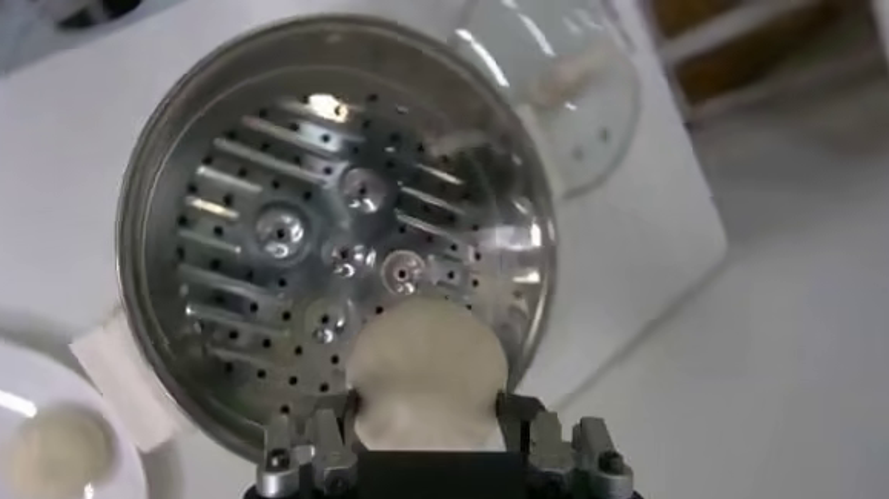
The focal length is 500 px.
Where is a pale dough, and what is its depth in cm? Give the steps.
Position in the image: (57, 453)
Endpoints: (34, 418), (81, 497)
Size in the image = √((81 − 34)² + (497 − 418)²) = 92 px
Physical size ≈ 7.9 cm
Distance = focal length × physical size / size in the image = 500 × 7.9 / 92 = 42.9 cm
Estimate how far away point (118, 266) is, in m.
0.272
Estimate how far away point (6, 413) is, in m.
0.426
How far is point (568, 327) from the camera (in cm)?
66.1
